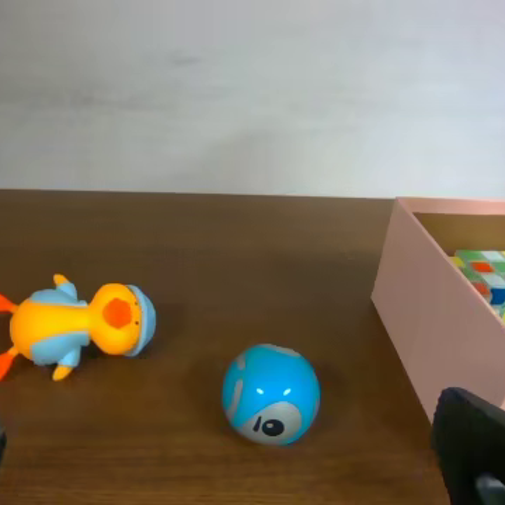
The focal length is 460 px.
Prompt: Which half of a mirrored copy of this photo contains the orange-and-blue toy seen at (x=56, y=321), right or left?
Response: right

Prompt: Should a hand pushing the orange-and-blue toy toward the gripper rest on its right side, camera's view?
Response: no

